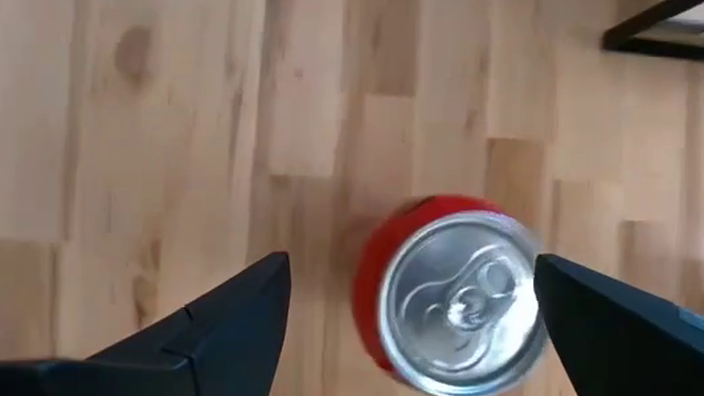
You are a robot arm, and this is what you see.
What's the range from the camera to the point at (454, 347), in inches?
4.7 in
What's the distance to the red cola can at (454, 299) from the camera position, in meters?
0.121 m
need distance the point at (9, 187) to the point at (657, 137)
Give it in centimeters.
36.8 cm
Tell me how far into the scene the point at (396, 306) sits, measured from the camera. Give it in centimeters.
12.0 cm
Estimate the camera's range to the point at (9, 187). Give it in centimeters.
22.9 cm
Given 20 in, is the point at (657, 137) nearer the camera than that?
yes
